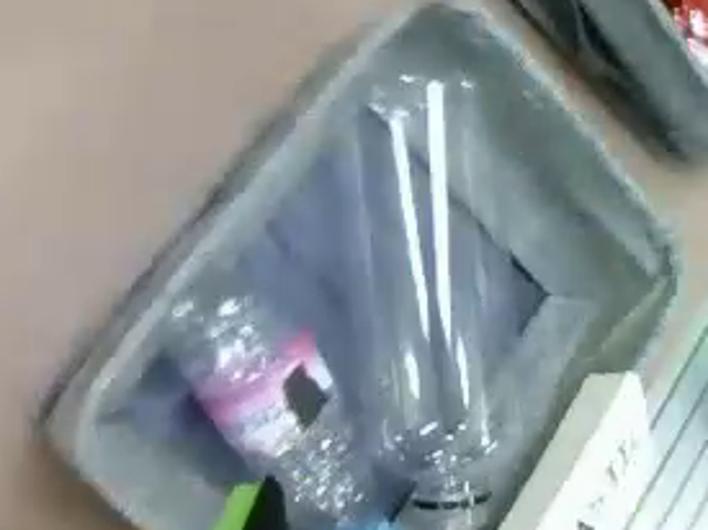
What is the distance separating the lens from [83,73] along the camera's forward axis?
18.48 inches

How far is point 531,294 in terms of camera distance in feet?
1.804

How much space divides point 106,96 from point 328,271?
0.151 m

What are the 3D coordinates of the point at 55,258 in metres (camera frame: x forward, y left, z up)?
(0.455, 0.151, 0.004)

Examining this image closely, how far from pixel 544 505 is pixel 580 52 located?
0.935 ft

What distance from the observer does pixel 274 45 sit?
510mm

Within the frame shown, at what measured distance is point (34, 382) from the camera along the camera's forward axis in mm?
444

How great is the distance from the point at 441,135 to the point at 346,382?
0.146m

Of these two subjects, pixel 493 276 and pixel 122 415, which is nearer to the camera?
pixel 122 415

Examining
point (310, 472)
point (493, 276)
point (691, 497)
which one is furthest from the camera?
point (691, 497)

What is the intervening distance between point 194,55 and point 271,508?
1.280 ft

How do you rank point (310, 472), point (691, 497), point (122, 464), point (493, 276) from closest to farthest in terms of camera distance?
point (122, 464) < point (310, 472) < point (493, 276) < point (691, 497)

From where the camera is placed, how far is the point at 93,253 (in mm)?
462

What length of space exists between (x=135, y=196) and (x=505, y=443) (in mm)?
242

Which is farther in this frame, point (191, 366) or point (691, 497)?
point (691, 497)

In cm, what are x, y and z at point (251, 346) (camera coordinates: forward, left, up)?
(43.5, 4.9, -3.8)

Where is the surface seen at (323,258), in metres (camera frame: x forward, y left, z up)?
(0.504, 0.017, 0.004)

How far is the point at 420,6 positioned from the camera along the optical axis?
43.7 centimetres

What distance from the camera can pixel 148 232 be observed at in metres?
0.474

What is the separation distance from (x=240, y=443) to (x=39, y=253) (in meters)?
0.138

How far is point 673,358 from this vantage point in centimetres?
60.3

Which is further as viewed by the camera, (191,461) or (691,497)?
(691,497)

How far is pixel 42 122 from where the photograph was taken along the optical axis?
0.459 meters
